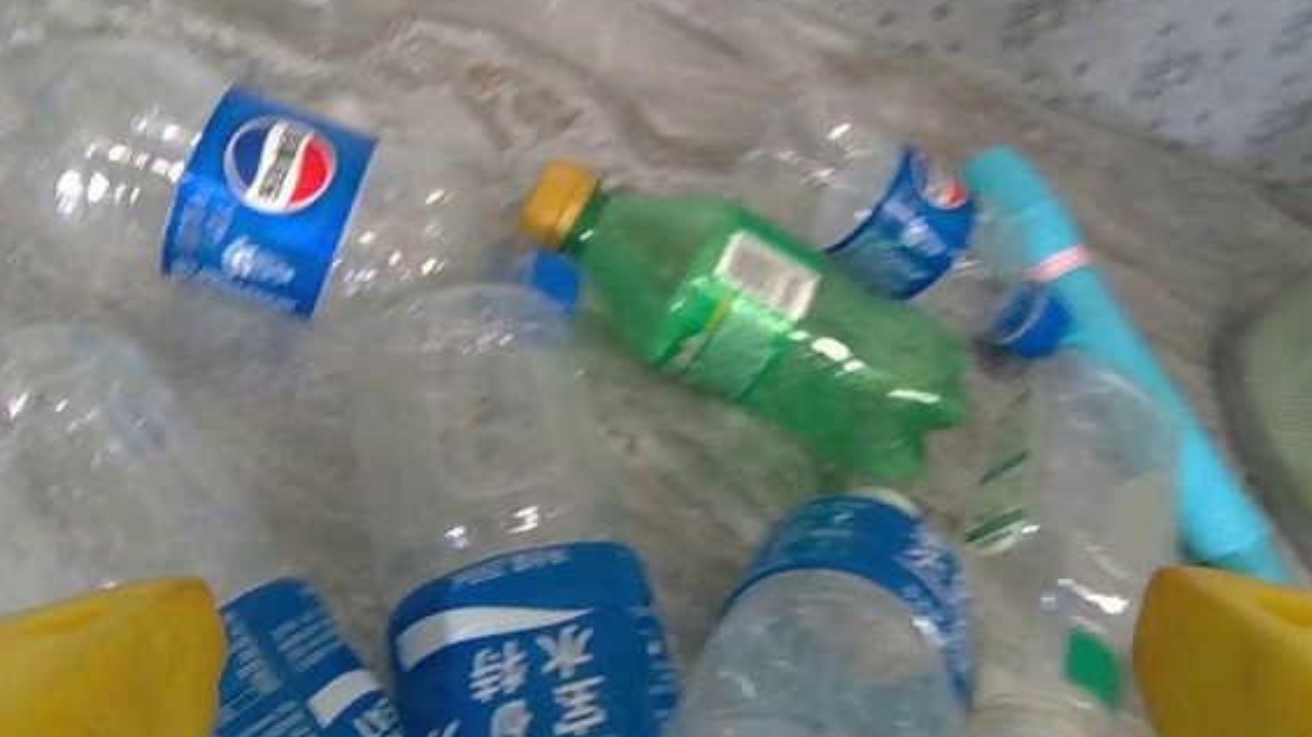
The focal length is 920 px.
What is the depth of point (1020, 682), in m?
0.264
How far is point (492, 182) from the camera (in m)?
0.343
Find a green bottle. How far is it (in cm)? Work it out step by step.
Pixel: (719, 298)
Opposite edges: (531, 193), (947, 425)
Size in the image = √((947 − 531)² + (425 − 193)²) = 476 px
Real size ≈ 15.7 cm
Distance from the camera = focal length × real size / size in the image = 920 × 15.7 / 476 = 30.3 cm
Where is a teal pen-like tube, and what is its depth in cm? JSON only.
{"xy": [1224, 531], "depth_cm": 36.9}
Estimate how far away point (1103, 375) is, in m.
0.349
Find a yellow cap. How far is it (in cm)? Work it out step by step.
Pixel: (564, 189)
Opposite edges: (534, 241), (578, 164)
Size in the image = √((578 − 534)² + (241 − 164)²) = 89 px
Real size ≈ 3.0 cm
Distance from the camera = focal length × real size / size in the image = 920 × 3.0 / 89 = 31.0 cm
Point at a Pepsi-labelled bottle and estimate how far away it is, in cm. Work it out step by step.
Pixel: (145, 166)
Opposite edges: (26, 125), (427, 280)
Size in the image = √((427 − 26)² + (280 − 125)²) = 430 px
Real size ≈ 10.8 cm
Distance from the camera = focal length × real size / size in the image = 920 × 10.8 / 430 = 23.1 cm
